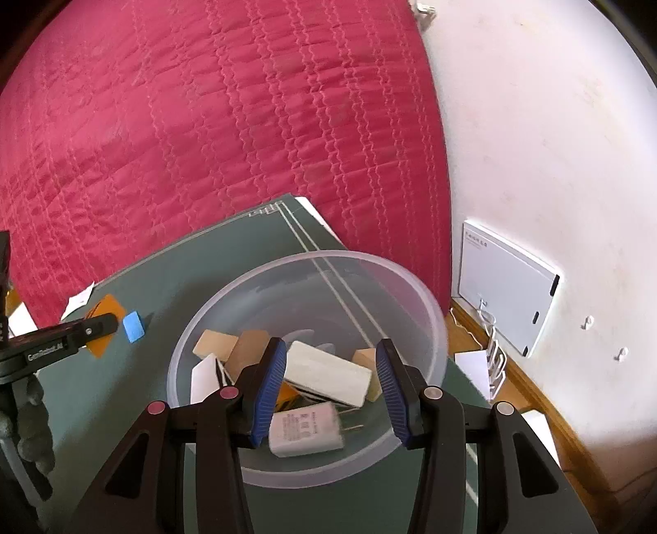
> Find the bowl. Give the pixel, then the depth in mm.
x=312, y=257, 271 mm
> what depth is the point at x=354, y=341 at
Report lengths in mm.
208 mm
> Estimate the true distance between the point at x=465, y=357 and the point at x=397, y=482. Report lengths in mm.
916 mm
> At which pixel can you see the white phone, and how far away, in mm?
I can't spot any white phone.
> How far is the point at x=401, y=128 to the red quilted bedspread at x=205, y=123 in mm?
522 mm
